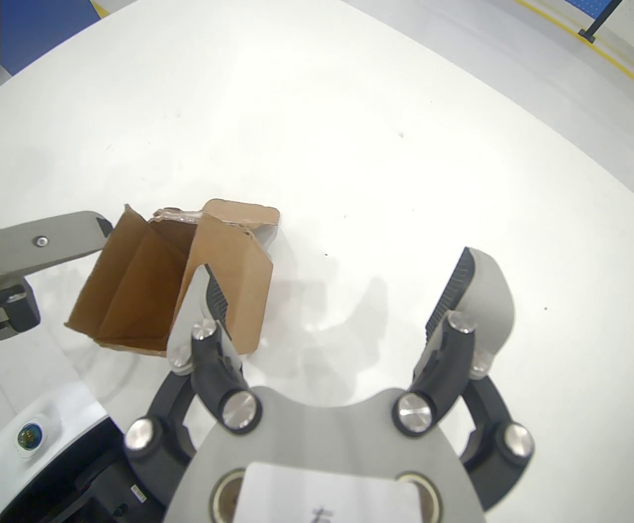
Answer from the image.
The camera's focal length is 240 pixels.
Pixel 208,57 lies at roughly 32.6 centimeters from the camera.
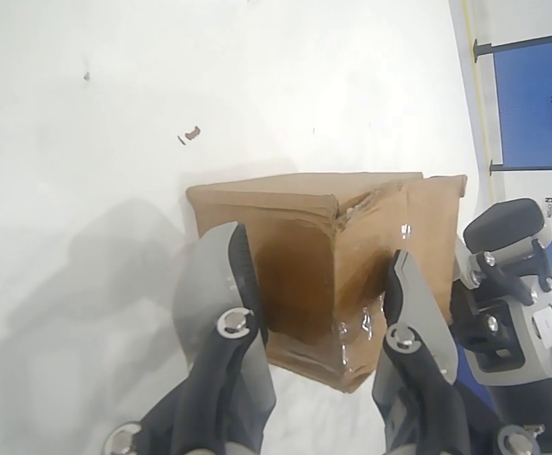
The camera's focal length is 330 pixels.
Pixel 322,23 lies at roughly 22.1 centimeters from the camera.
